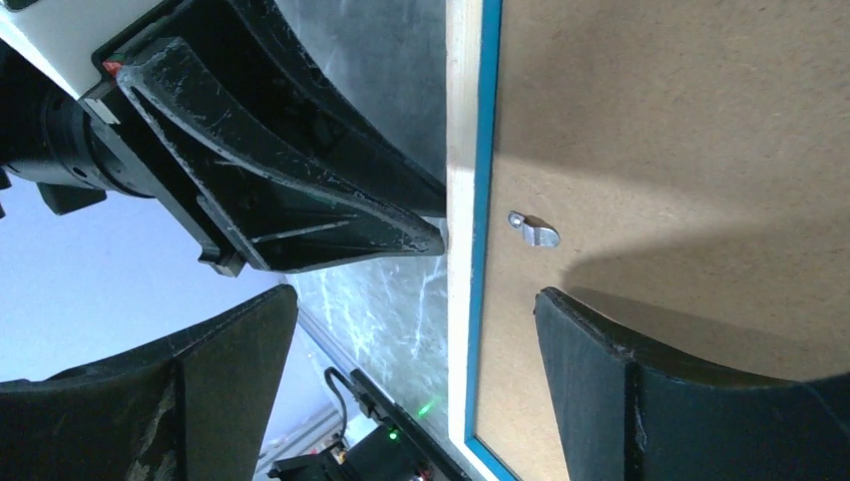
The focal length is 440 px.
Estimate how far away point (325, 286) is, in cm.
46.1
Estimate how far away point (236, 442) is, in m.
0.102
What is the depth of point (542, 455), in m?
0.226
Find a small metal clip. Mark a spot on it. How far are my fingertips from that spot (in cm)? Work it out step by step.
Where the fingertips would meet: at (416, 293), depth ≈ 14.9 cm
Small metal clip: at (541, 235), depth ≈ 15.0 cm
Ahead = object depth − fingertip depth = 15.0 − 14.9 = 0.1 cm
Right of the fingertips ≈ 4.3 cm
Down from the fingertips ≈ -2.0 cm
Total distance = √(ahead² + right² + down²) = √(0.1² + 4.3² + (-2.0)²) = 4.7 cm
